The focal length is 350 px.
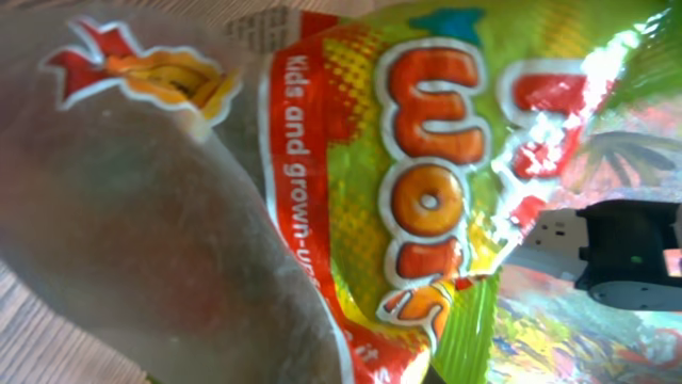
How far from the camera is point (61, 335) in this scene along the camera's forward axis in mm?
216

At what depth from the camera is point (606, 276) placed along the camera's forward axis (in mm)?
299

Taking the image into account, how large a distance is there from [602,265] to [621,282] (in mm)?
18

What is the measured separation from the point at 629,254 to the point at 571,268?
0.046 meters

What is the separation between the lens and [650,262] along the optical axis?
0.292m

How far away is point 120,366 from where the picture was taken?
10.54 inches

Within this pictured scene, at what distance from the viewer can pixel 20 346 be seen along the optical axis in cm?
19.4

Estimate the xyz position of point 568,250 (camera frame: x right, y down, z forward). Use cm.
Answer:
(20.9, 5.3, 31.7)

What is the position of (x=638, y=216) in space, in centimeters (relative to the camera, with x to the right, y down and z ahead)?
(27.3, 2.1, 31.5)

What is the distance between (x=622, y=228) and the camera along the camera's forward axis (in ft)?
1.028

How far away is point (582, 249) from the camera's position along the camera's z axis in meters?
0.317

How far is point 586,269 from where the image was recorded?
310mm

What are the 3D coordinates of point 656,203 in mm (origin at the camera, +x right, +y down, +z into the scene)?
(292, 9, 318)

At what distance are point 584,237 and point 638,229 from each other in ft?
0.145

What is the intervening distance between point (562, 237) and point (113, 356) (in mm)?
394

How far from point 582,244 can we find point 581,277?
30 mm

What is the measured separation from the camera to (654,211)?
1.029ft
